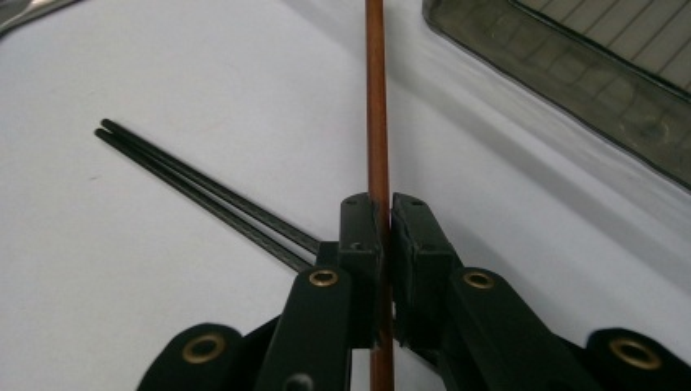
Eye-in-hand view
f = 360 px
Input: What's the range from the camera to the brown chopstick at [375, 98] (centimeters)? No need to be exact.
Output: About 11 cm.
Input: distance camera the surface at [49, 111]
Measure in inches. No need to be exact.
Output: 7 in.
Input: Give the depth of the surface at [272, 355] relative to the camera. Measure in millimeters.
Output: Around 49 mm.
